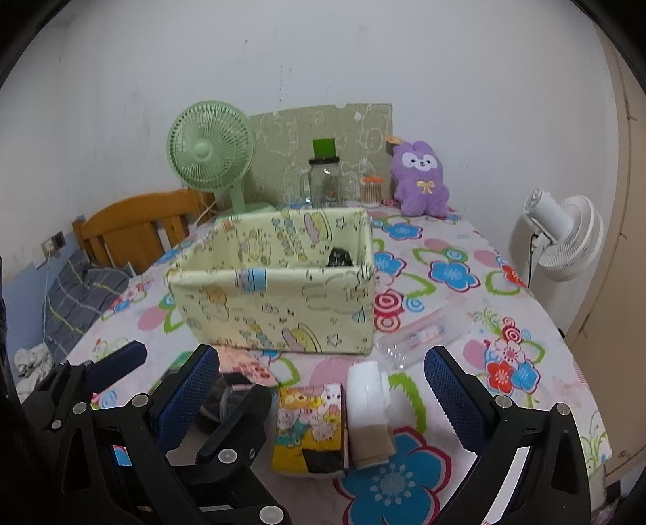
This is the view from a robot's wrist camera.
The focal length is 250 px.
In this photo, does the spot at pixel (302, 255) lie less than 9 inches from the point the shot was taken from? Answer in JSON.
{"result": false}
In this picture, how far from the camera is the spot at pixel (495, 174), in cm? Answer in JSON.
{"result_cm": 57.3}
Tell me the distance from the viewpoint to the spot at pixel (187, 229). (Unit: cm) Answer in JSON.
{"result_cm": 78.0}
